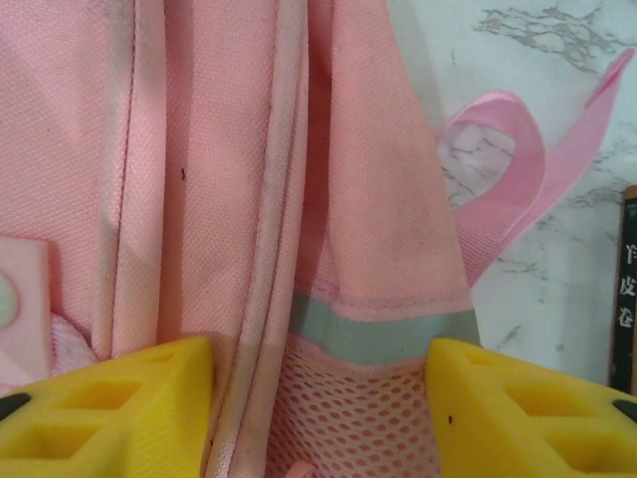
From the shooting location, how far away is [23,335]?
0.302 ft

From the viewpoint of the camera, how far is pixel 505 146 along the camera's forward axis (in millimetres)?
174

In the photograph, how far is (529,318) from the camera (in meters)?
0.171

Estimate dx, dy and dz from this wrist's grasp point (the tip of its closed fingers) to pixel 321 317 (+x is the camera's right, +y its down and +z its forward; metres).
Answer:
(0.000, -0.010, 0.001)

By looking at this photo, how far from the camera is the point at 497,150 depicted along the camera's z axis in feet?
0.569

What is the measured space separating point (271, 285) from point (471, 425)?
0.049 meters

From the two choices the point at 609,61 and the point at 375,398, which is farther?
the point at 609,61

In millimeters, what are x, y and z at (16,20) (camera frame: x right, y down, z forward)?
(-67, -48, 86)

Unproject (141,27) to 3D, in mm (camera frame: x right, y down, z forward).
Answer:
(-35, -42, 77)

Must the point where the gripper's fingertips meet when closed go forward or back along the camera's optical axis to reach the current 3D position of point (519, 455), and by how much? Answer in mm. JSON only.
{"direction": "back", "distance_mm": 43}

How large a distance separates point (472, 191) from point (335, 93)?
0.110 metres

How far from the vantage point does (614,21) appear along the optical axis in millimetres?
180

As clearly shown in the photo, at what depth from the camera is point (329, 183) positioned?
0.284 ft

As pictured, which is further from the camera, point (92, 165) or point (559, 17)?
point (559, 17)

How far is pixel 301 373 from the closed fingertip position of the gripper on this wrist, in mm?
7

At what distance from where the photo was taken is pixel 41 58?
0.087 m

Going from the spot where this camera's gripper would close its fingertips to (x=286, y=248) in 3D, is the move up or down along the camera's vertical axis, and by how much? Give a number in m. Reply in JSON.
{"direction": "up", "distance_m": 0.027}

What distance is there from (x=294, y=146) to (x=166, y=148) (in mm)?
29

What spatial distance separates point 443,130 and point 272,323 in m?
0.115

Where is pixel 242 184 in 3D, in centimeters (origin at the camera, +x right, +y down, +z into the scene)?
(-1.7, -1.2, 8.7)

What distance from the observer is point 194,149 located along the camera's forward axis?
0.087 metres

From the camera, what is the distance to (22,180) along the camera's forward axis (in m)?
0.088

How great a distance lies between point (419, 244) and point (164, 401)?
0.060 m

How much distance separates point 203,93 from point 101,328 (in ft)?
0.188

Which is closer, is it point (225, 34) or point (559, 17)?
point (225, 34)
